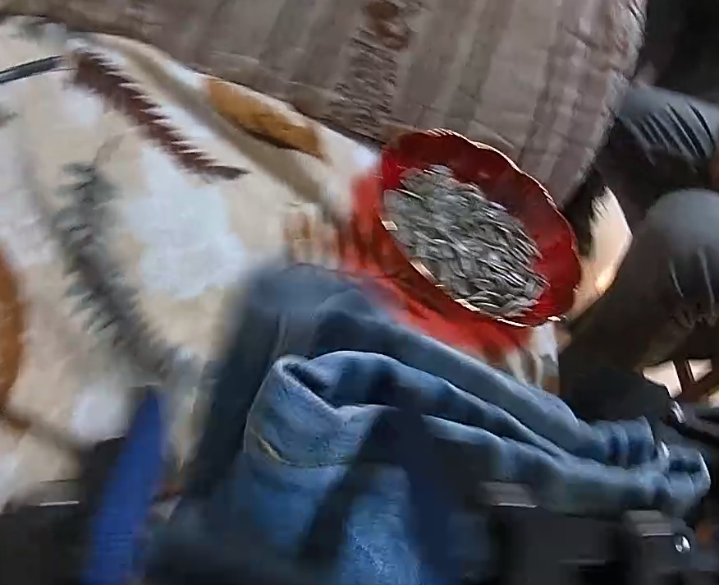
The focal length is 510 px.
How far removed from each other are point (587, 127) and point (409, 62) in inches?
7.73

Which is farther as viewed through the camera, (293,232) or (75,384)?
(293,232)

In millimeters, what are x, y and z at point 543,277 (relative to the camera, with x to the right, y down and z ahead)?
(174, -13, 452)

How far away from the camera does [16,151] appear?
33.6 cm

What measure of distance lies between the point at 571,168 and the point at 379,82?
21.9cm

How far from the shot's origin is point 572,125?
18.31 inches

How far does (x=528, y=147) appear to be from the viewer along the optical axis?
18.66 inches

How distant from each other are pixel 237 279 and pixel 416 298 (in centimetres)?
13.9

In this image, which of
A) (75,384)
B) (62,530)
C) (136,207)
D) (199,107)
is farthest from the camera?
(199,107)

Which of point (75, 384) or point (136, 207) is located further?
point (136, 207)

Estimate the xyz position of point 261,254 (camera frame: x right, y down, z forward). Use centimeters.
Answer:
(-7.2, -2.8, 36.8)

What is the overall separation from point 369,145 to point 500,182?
137 millimetres

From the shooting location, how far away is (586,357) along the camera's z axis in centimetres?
63.3

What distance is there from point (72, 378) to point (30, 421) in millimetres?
37

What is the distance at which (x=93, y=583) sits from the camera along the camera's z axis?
6.0 centimetres

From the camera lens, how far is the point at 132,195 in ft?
1.164

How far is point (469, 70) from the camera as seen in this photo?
0.460 metres

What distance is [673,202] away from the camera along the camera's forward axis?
1.705 feet

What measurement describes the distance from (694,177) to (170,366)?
0.757m

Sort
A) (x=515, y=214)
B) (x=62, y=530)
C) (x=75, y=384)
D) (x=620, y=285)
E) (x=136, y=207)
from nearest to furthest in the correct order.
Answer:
(x=62, y=530), (x=75, y=384), (x=136, y=207), (x=515, y=214), (x=620, y=285)

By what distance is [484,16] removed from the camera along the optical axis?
0.447m

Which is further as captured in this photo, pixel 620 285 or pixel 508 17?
pixel 620 285

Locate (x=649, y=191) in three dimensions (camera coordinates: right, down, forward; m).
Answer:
(0.469, -0.150, 0.698)
